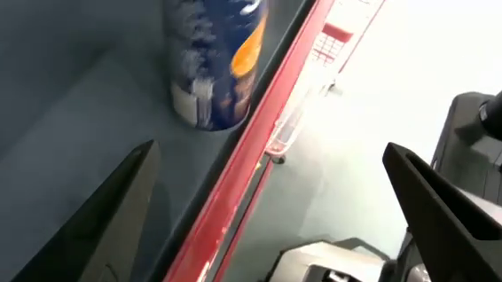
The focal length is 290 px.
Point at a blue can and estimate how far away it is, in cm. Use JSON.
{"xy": [215, 27], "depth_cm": 15.5}
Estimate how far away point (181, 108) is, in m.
0.225
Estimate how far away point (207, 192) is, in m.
0.222
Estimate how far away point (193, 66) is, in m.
0.179
